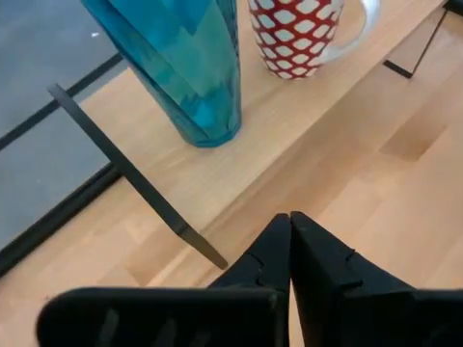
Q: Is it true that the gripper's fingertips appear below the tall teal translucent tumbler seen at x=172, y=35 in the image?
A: yes
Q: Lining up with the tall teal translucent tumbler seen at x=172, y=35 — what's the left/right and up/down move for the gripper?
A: 0.05 meters to the left; 0.07 meters up
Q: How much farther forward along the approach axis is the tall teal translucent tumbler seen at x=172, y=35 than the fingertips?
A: 0.09 meters
